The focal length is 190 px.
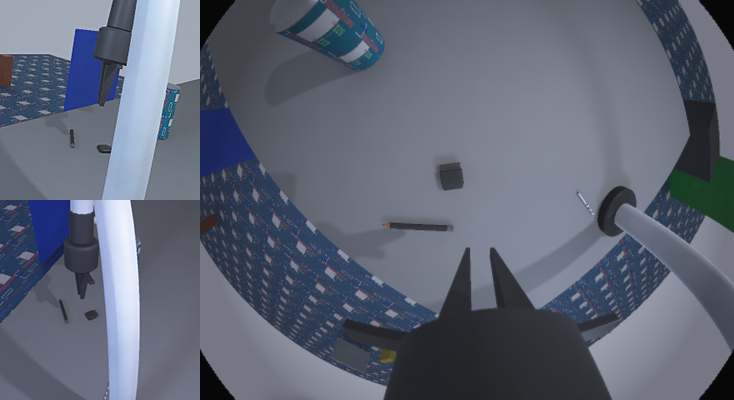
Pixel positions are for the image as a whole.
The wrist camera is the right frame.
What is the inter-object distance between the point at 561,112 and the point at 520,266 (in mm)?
230

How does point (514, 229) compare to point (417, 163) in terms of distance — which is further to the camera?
point (514, 229)

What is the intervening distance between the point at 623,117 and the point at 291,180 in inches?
20.20

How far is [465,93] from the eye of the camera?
18.5 cm

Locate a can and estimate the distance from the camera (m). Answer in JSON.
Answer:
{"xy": [339, 42], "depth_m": 0.088}

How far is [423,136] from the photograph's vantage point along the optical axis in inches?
7.83

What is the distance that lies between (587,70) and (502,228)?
0.837ft

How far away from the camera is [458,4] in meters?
0.140

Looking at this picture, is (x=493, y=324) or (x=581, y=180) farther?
(x=581, y=180)

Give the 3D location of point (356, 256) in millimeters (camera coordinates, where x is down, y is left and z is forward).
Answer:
(86, 167, 247)

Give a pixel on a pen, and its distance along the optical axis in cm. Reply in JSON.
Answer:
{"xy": [420, 227], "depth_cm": 23.0}

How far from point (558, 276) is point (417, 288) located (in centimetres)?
24.9

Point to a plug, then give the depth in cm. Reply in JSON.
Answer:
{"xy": [451, 176], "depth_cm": 21.0}

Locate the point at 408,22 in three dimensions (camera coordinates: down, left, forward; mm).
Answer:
(-206, 68, 144)

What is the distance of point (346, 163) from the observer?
19.8cm

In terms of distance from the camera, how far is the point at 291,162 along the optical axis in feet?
0.603

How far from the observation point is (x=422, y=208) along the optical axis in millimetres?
229

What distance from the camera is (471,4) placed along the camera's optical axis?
0.462 ft

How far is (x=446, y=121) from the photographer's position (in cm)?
19.5

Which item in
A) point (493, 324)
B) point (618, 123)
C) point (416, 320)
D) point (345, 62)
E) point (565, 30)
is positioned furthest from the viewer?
point (416, 320)
